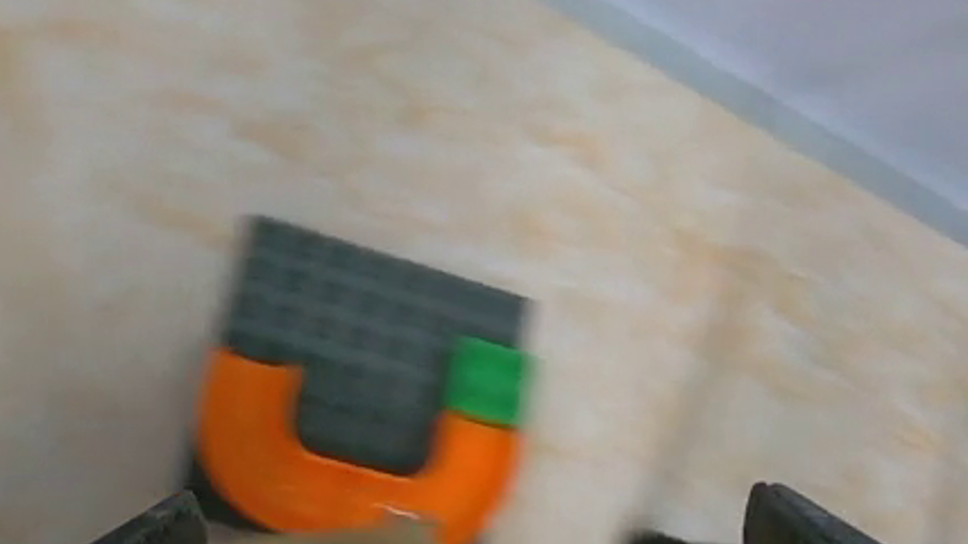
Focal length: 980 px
In Hebrew reading order, which of the green brick @ (488, 381) or the orange arch would be read last?
1. the green brick 2. the orange arch

2

If the wrist camera were rolled a full turn about its viewing axis before the shot, which side of the orange arch would the green brick @ (488, 381) appear on, right or left?
1. left 2. right

2

